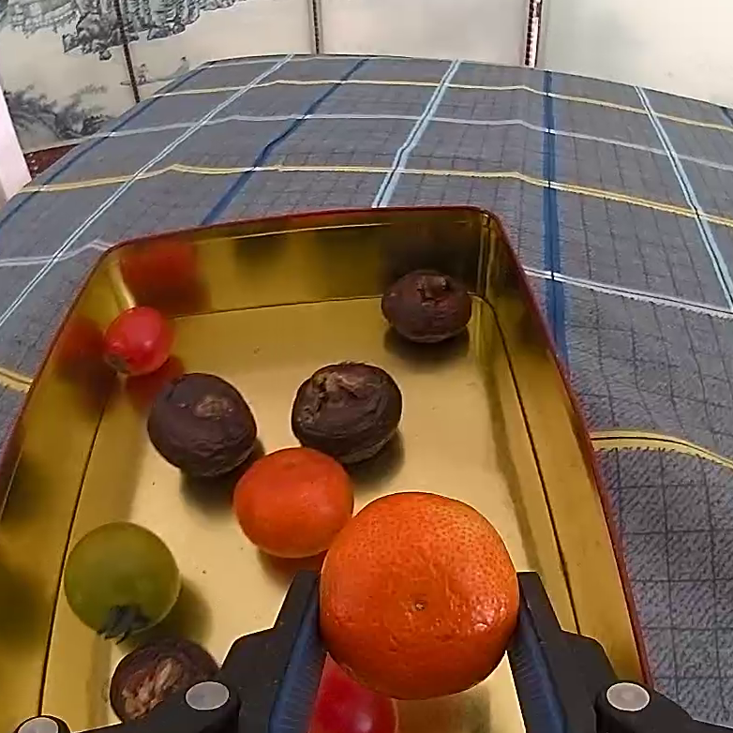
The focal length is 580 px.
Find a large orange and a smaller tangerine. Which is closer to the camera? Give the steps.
Large orange: pixel (419, 594), depth ≈ 9.3 cm
Smaller tangerine: pixel (292, 502), depth ≈ 16.6 cm
Comparison: 9.3 < 16.6
Closer: large orange
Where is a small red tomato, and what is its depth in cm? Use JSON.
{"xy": [138, 341], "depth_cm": 22.0}
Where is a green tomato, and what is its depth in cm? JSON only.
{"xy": [122, 582], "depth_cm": 14.7}
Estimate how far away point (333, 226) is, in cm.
23.3
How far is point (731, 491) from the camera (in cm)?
18.6
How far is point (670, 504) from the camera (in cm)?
19.0
